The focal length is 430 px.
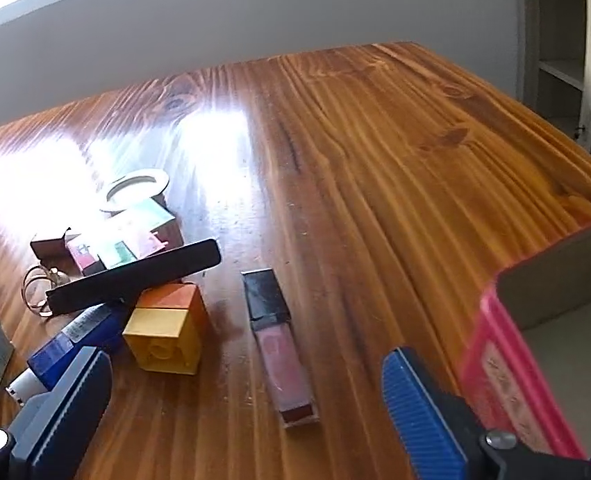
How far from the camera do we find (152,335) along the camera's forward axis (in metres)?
0.198

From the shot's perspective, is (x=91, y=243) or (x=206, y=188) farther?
(x=206, y=188)

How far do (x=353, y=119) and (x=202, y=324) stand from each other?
0.312 meters

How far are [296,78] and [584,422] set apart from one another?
57.7cm

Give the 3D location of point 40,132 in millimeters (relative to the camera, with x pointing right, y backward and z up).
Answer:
(-430, -620, 187)

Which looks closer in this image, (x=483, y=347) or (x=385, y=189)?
(x=483, y=347)

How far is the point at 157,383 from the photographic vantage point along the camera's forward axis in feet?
0.695

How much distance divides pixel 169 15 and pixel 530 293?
1.274m

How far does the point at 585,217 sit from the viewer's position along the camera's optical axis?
0.280 meters

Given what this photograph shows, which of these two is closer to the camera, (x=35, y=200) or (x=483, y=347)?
(x=483, y=347)

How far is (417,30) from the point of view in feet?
4.035

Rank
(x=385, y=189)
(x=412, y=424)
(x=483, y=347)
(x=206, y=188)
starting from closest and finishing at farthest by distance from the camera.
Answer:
(x=412, y=424) → (x=483, y=347) → (x=385, y=189) → (x=206, y=188)

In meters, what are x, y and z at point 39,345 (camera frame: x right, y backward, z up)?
(-0.166, -0.238, -0.070)

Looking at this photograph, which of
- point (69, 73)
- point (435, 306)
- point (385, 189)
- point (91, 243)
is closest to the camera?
point (435, 306)

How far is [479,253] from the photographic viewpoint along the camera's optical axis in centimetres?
26.5

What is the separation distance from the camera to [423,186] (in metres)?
0.334

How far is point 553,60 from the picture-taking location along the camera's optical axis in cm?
126.8

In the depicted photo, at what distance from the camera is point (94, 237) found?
0.284 metres

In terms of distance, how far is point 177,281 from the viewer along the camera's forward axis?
0.763 feet

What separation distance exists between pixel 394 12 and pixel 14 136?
112.7cm

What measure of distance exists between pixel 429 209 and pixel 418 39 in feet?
3.846

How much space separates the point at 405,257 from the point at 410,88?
0.339 meters

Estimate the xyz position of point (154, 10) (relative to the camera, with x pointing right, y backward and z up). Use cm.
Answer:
(-40.9, -111.1, 70.1)
